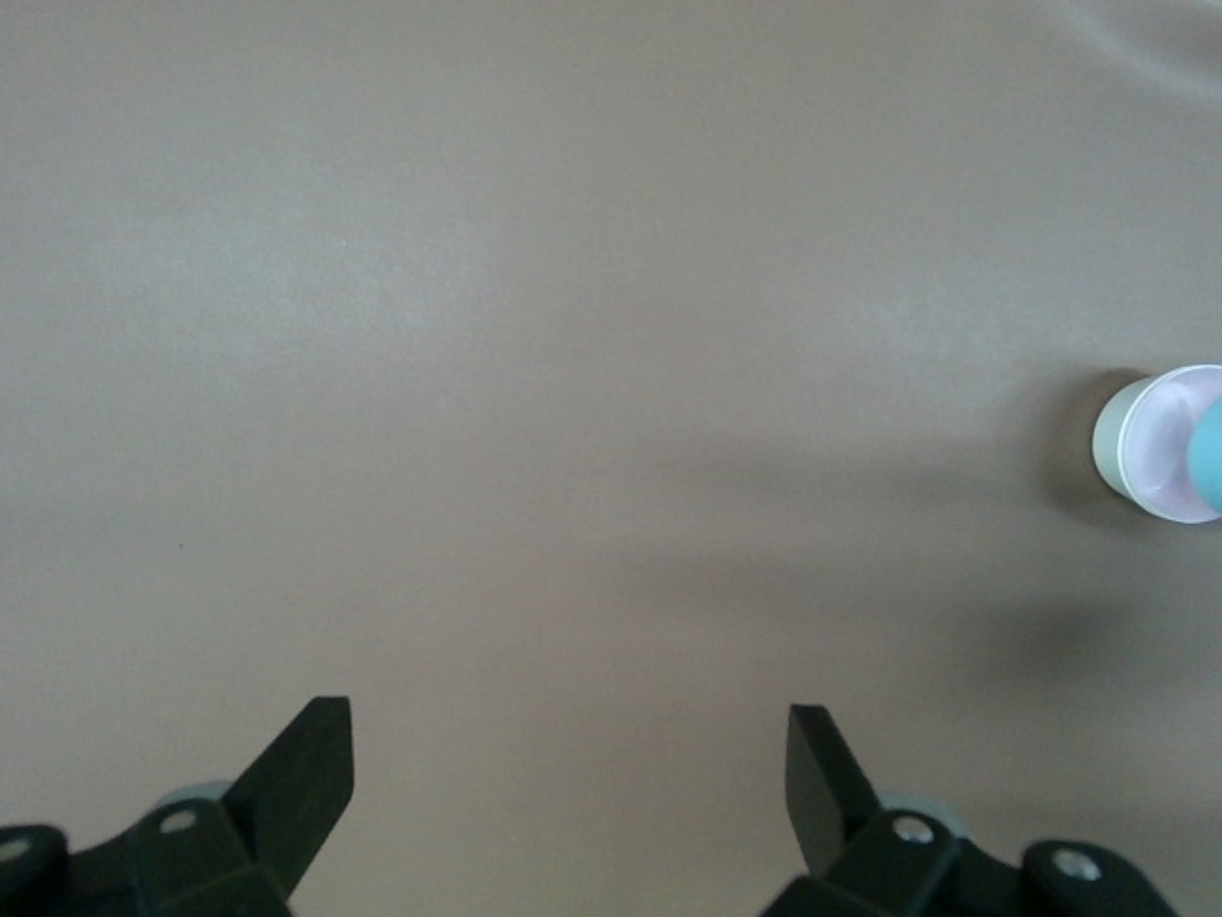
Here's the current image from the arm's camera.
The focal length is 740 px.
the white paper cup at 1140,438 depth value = 551 millimeters
